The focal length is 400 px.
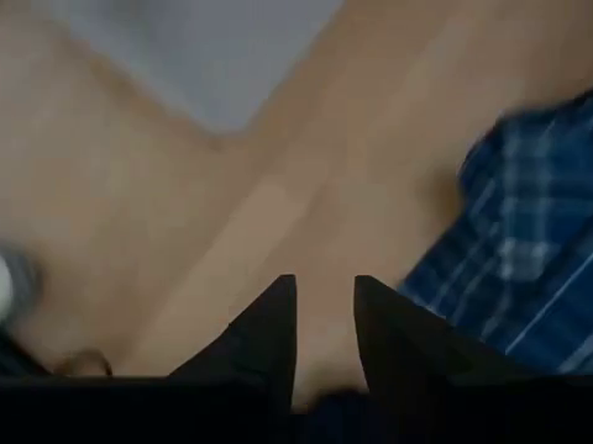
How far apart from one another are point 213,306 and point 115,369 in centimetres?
9.3

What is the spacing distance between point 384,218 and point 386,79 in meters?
0.118

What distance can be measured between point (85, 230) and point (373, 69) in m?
0.276

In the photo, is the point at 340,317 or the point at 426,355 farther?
the point at 340,317

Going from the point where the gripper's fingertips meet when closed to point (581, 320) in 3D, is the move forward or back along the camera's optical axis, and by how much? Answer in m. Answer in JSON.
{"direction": "forward", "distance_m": 0.130}

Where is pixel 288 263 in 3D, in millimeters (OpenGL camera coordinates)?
(-7, -33, -322)

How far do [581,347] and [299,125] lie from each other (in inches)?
9.77

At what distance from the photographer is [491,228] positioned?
0.287 m

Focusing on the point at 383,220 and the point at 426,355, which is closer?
the point at 426,355

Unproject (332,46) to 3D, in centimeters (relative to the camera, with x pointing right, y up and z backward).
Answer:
(3.1, 15.0, -34.1)

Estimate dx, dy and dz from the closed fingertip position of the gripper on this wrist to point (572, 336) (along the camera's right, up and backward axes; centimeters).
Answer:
(15.8, -4.9, -13.1)

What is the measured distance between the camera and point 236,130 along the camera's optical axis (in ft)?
1.096

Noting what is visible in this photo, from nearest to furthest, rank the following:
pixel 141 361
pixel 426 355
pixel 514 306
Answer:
pixel 426 355 < pixel 514 306 < pixel 141 361

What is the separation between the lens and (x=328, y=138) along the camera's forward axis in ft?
1.092

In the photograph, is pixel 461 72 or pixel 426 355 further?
pixel 461 72

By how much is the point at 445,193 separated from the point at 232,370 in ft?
0.984

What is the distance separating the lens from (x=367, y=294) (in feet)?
0.305

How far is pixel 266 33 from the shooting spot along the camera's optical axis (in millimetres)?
338

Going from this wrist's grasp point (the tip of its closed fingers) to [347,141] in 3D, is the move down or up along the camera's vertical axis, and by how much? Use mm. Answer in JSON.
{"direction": "up", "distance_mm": 87}

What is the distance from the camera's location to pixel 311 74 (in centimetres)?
33.9

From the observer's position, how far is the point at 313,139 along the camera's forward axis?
33.3cm

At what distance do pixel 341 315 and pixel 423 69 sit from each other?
21.5 centimetres

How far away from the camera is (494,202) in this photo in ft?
0.942

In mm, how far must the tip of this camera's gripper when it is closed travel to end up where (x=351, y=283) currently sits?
215

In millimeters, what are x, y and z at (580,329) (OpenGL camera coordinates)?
(170, -65, -239)

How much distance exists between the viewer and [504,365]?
0.062 metres

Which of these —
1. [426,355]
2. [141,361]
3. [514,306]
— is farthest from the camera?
[141,361]
